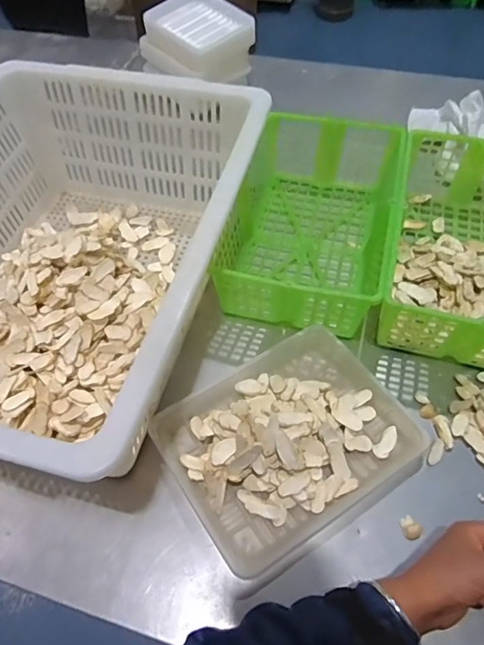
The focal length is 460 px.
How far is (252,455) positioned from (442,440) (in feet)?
0.76

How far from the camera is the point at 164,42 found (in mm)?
893

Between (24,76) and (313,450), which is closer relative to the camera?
(313,450)

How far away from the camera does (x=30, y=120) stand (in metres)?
0.70

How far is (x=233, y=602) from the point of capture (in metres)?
0.43

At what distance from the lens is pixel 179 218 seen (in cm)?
75.0

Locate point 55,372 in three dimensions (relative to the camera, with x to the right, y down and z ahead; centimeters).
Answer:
(-22.3, 6.0, 53.3)

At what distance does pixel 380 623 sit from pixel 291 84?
40.85 inches

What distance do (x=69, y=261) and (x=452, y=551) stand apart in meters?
0.53

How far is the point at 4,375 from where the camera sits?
1.702ft

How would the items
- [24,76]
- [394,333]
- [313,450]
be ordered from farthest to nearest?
[24,76]
[394,333]
[313,450]

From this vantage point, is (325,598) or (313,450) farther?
(313,450)

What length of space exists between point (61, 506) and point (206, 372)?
23.2cm

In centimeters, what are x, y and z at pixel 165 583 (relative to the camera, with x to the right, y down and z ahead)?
(-7.8, 26.8, 44.6)

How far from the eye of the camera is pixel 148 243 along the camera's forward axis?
706 millimetres

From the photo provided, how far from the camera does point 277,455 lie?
0.49 m

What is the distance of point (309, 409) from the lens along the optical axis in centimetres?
52.7

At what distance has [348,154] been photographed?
30.55 inches

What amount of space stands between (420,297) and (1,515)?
59.3 cm

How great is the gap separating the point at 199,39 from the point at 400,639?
96.2cm

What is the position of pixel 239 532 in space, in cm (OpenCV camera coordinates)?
(-0.3, 22.3, 47.0)

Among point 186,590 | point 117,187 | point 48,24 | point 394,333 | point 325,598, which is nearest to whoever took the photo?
point 325,598
